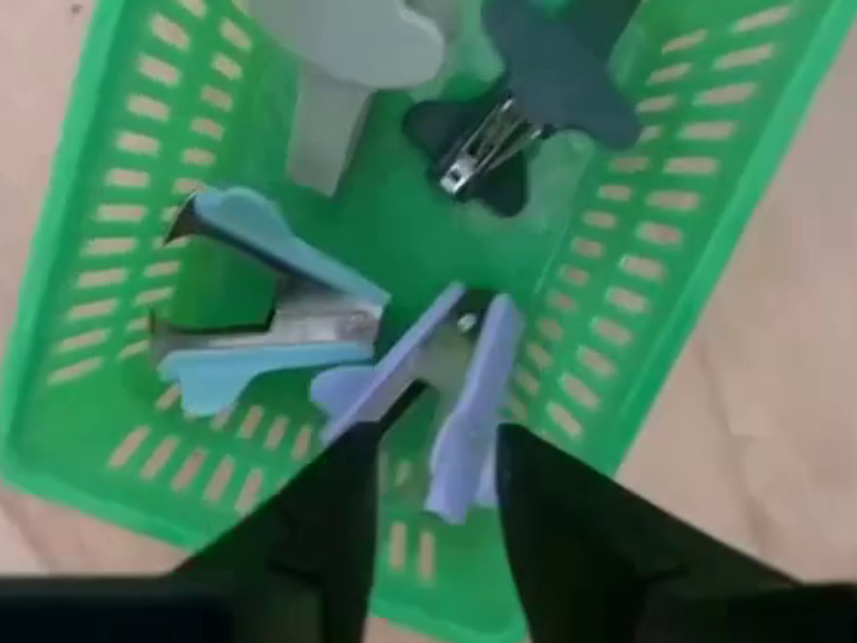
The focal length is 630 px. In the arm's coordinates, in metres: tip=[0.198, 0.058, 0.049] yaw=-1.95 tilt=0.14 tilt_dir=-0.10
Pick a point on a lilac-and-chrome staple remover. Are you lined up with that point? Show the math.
Lilac-and-chrome staple remover: pixel (454, 350)
Where the gripper would land: (436, 387)
Gap right in the image ≈ 0.004 m
Gap up in the image ≈ 0.009 m
Image right, in the arm's axes = (cos(yaw), sin(yaw)) = (cos(-1.95), sin(-1.95)) = (-0.370, -0.929)
Image up, in the arm's axes = (-sin(yaw), cos(yaw)) = (0.929, -0.370)
Move = gap right × image right + gap up × image up = 0.004 × (-0.370, -0.929) + 0.009 × (0.929, -0.370) = (0.007, -0.007) m
New position = tip + move = (0.198, 0.058) + (0.007, -0.007) = (0.205, 0.051) m
Length of the move = √(0.007² + (-0.007)²) = 0.010 m
Lined up (within 0.02 m)? 0.010 < 0.02, so yes
